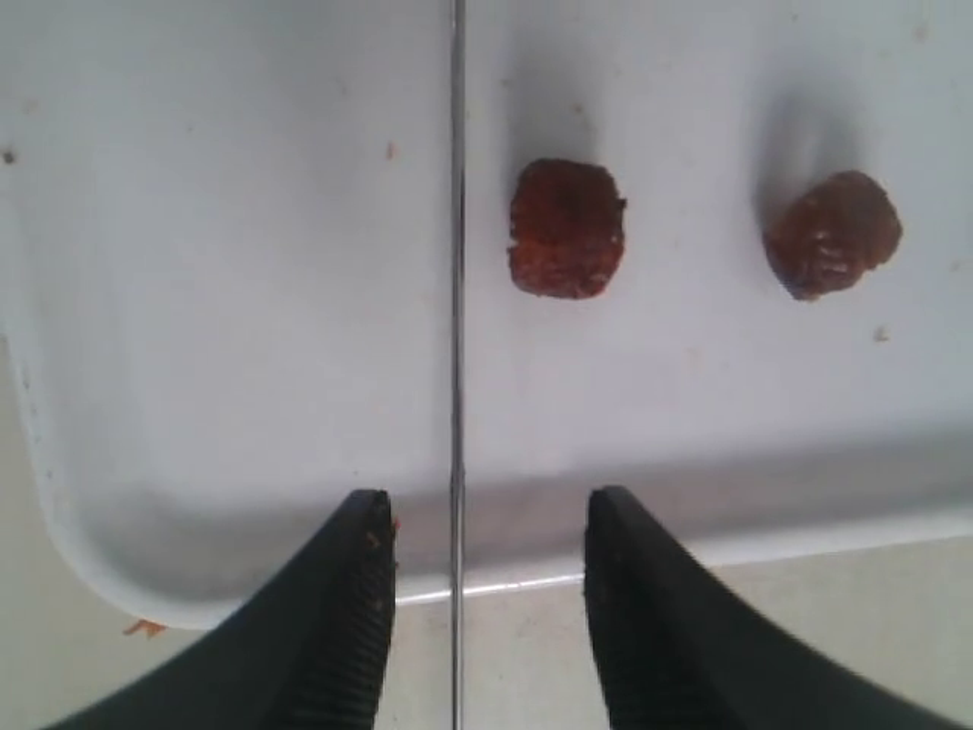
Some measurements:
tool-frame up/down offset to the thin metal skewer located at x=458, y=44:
up: 3.0in
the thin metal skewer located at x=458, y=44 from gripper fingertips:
3.7in
